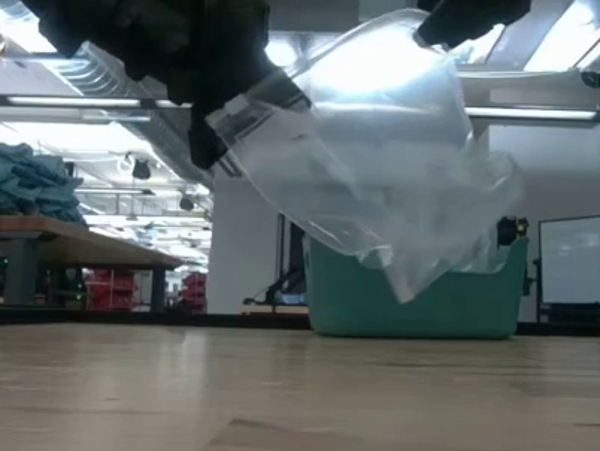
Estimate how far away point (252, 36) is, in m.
0.344
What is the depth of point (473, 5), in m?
0.364
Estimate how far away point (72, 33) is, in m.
0.386
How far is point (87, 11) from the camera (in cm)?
35.7
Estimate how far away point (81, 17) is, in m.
0.362
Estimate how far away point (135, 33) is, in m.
0.349
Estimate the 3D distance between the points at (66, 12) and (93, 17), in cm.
2.7
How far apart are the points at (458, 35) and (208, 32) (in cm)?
18.7
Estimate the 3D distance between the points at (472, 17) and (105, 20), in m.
0.270
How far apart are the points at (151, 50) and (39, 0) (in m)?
0.121
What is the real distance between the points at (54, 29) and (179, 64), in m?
0.109
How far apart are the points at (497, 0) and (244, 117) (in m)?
0.210
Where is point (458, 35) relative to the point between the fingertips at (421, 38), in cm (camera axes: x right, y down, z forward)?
2.9, -0.4, 0.5
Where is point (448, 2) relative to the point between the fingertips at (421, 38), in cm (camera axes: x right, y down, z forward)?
1.8, -2.2, -0.9
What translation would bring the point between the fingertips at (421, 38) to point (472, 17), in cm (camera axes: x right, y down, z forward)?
3.7, -1.3, -0.5
